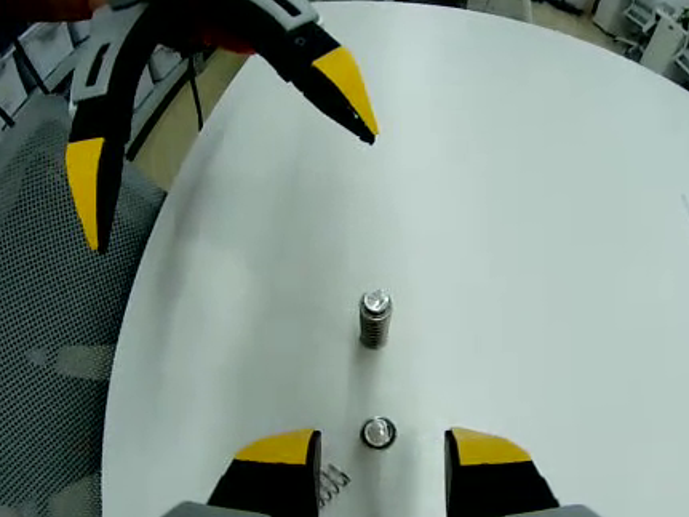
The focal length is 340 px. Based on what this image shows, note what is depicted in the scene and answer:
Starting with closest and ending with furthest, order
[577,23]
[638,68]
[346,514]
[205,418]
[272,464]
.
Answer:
[272,464], [346,514], [205,418], [638,68], [577,23]

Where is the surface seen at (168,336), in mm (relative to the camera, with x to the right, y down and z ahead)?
(-127, 53, 213)

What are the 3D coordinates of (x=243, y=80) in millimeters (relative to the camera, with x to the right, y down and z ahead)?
(-132, -224, 372)

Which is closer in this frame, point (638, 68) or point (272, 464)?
point (272, 464)

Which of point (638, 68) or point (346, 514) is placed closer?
point (346, 514)

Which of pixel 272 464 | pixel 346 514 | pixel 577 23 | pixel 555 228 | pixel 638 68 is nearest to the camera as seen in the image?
pixel 272 464

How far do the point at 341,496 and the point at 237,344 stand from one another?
115mm

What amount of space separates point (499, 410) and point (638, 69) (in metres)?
0.795

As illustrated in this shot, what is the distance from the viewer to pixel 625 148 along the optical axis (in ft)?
0.955

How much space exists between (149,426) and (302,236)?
6.98 inches

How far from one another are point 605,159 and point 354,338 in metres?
0.331

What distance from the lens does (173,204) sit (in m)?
0.274

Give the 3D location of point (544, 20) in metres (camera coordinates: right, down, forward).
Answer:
(1.954, -2.539, 2.381)

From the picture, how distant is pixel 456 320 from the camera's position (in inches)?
8.10

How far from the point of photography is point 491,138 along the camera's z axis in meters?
0.293

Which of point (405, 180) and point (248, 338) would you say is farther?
point (405, 180)

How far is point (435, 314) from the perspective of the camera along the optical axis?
20.9 centimetres

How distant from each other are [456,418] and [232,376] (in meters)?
0.140

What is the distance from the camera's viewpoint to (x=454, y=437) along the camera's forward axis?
0.302 ft

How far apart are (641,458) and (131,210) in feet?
1.519

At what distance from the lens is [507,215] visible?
0.245 m

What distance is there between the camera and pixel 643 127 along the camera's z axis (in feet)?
1.045

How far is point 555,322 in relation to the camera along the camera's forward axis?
198 mm
